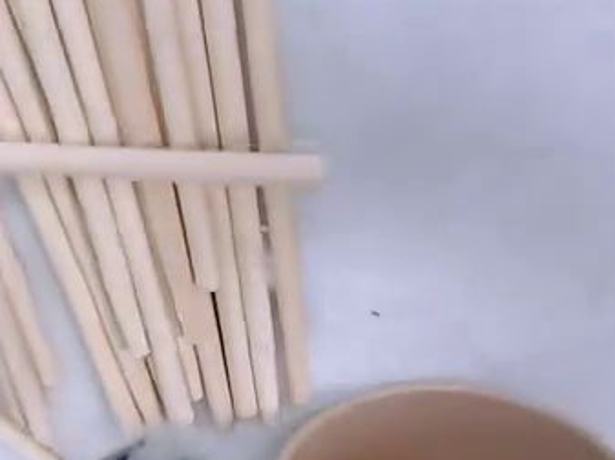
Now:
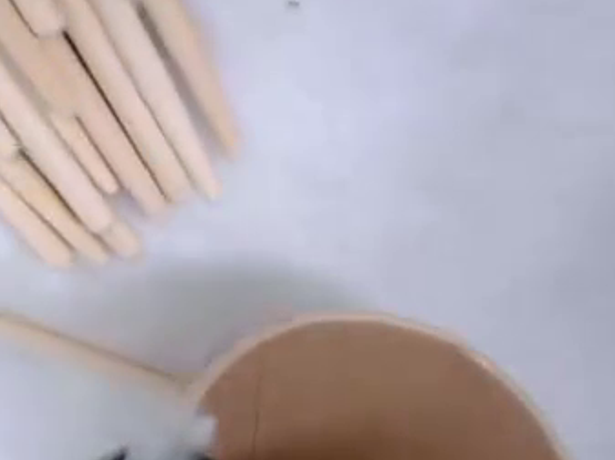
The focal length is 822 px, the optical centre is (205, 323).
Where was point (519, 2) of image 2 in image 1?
[529, 362]
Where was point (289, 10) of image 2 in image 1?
[371, 317]
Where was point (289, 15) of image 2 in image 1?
[371, 321]
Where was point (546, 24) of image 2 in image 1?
[543, 382]
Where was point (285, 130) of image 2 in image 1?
[338, 394]
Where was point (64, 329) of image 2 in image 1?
out of view
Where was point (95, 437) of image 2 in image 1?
out of view
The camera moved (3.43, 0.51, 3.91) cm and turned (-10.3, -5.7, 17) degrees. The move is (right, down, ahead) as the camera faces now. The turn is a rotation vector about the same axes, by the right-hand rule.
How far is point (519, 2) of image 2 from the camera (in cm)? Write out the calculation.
Same point in image 1: (529, 362)
Lens distortion: small
With the camera's turn undone = (529, 362) rotated by (10.3, 5.7, -17) degrees = (608, 98)
Shift in y = 98 - 2 = 96 px
Pixels from centre = 98 - 323 = -225 px
Depth = (focal length × move down - pixels from centre × move ahead) / shift = (822 × 0.51 - (-225) × 3.91) / 96 = (419.22 - (-879.75)) / 96 = 1298.97 / 96 = 13.5 cm
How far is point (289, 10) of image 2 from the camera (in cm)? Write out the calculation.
Same point in image 1: (371, 317)
Lens distortion: small
With the camera's turn undone = (371, 317) rotated by (10.3, 5.7, -17) degrees = (430, 104)
Shift in x = 430 - 289 = 141 px
Pixels from centre = 430 - 205 = 225 px
Depth = (focal length × move right - pixels from centre × move ahead) / shift = (822 × 3.43 - 225 × 3.91) / 141 = (2819.46 - 879.75) / 141 = 1939.71 / 141 = 13.8 cm
